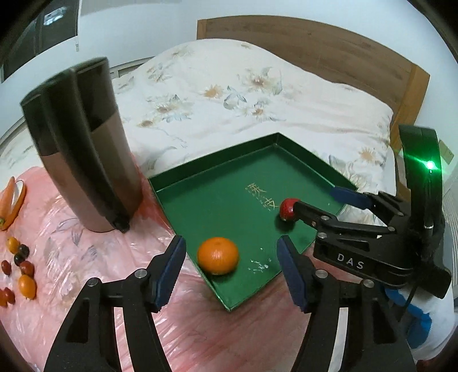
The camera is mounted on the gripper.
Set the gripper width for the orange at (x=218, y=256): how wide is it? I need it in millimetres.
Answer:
44 millimetres
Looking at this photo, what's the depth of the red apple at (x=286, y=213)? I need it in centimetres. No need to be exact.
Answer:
23 centimetres
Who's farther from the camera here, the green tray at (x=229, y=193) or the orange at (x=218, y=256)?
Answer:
the green tray
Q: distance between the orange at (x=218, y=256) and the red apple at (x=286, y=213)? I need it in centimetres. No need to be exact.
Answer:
11 centimetres
